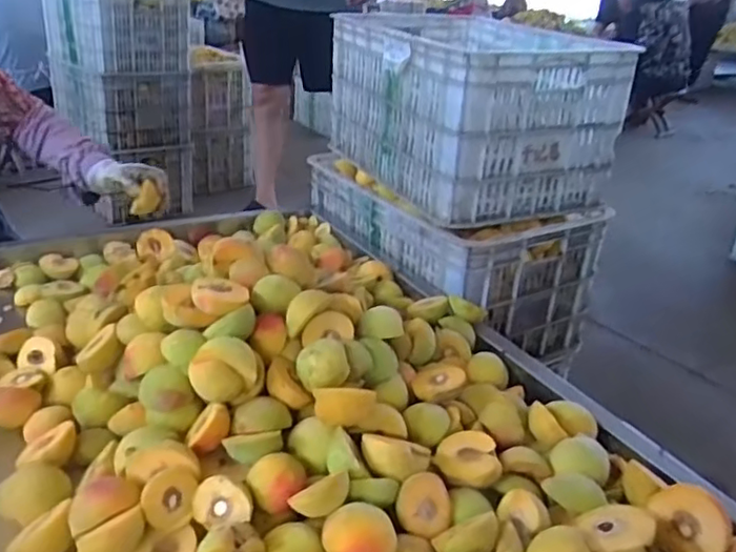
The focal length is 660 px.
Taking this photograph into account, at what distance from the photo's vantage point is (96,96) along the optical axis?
2.291m

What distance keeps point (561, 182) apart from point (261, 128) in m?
1.644

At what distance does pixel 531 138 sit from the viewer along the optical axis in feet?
3.491

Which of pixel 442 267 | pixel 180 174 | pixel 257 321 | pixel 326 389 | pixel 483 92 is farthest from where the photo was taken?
pixel 180 174

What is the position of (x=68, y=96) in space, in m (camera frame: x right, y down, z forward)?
(-1.100, -0.661, 2.396)

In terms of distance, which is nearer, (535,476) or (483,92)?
(535,476)

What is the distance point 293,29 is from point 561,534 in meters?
2.282

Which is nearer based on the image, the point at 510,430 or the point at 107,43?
the point at 510,430

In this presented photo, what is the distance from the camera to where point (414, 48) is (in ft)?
3.512

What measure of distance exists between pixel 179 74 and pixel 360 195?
144.7 cm

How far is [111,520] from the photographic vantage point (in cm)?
57.0

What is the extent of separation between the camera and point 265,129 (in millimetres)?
2539

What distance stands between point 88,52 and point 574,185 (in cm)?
183.5

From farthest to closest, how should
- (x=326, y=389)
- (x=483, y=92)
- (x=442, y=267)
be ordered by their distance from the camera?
(x=442, y=267) → (x=483, y=92) → (x=326, y=389)

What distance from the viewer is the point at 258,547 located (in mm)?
554

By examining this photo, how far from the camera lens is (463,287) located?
1054 millimetres

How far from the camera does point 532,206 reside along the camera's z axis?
1.148m

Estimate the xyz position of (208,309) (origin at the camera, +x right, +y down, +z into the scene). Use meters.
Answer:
(-0.174, 0.037, 0.717)

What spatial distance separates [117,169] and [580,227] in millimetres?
826

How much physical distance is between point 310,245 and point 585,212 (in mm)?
509

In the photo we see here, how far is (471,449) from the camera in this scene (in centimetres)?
68.2

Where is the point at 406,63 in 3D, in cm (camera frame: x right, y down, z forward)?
(6.4, -35.7, 110.4)

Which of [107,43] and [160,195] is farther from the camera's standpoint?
[107,43]
